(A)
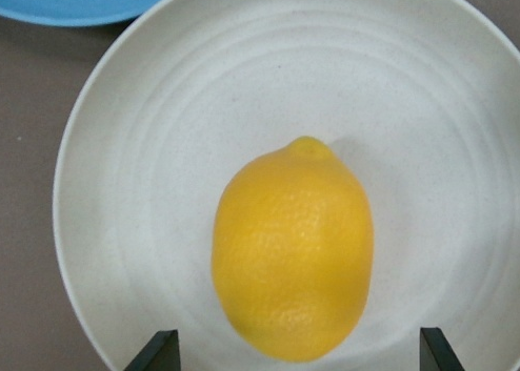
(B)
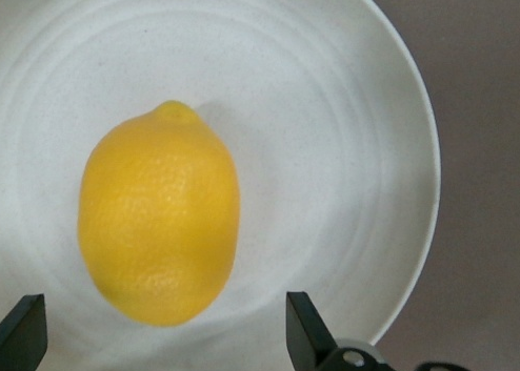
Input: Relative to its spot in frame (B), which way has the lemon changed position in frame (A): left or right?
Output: right
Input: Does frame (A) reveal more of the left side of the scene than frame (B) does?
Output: yes
